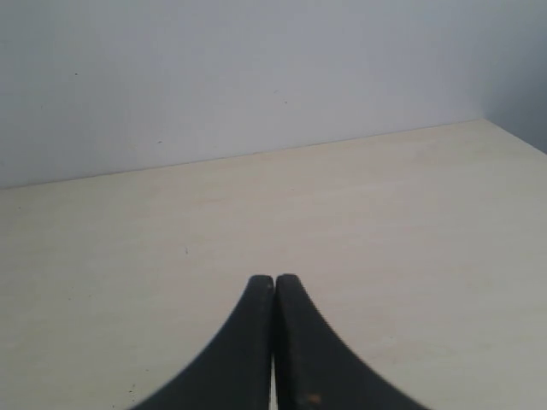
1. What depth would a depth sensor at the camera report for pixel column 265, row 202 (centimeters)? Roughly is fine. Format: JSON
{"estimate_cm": 54}
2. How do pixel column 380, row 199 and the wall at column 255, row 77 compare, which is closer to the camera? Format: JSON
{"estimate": "pixel column 380, row 199"}
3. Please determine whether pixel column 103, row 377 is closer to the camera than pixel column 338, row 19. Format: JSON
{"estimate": true}
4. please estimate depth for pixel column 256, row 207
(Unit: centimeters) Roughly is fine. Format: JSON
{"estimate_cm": 54}
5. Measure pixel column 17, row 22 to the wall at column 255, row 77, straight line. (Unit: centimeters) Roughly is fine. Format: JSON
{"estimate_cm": 33}
